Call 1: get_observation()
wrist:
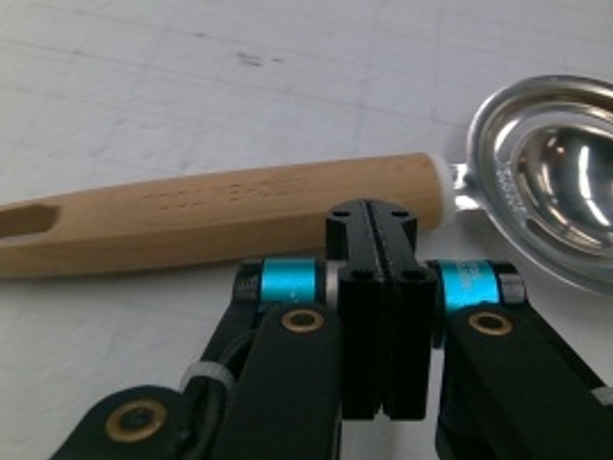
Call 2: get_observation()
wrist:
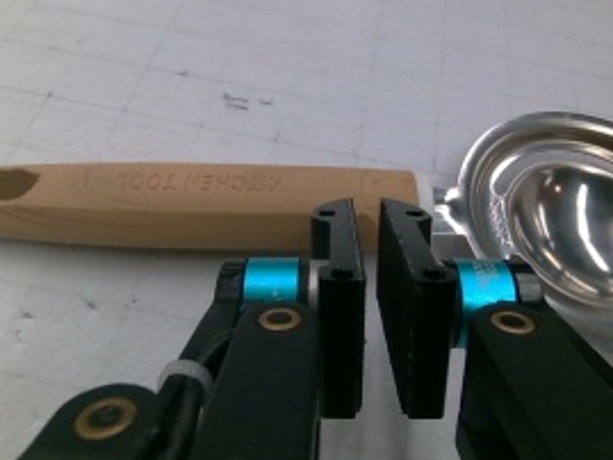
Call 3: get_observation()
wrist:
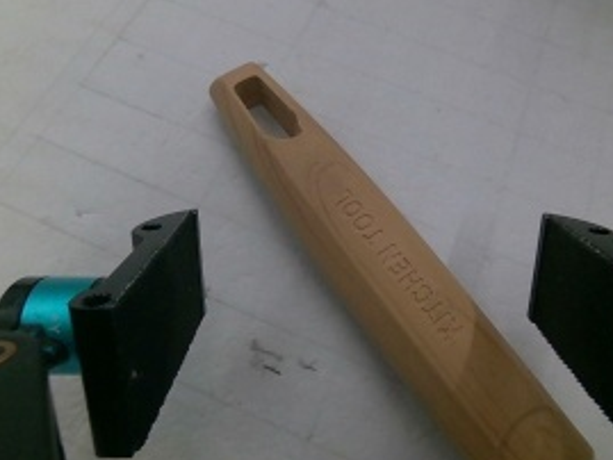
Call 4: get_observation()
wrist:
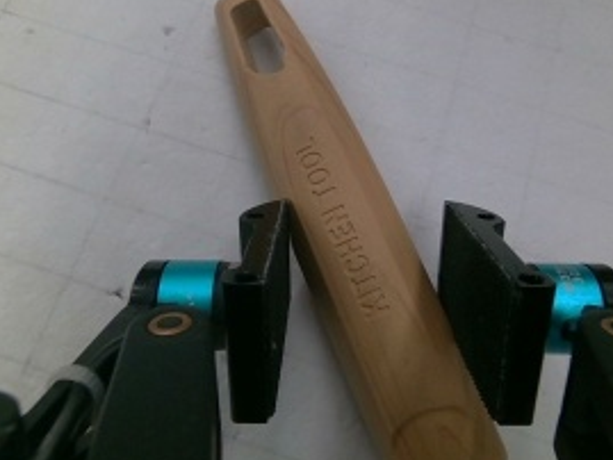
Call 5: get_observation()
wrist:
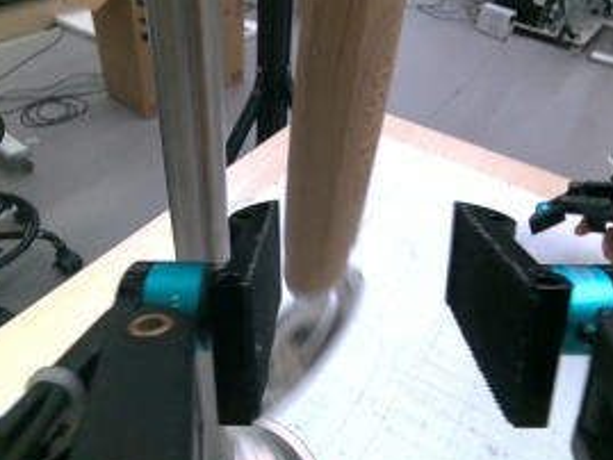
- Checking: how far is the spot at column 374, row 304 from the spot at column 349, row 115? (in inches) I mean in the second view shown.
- around 2.7 inches
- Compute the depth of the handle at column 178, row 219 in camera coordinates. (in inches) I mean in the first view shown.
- around 4.5 inches
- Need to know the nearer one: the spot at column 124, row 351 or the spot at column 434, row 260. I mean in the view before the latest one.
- the spot at column 124, row 351
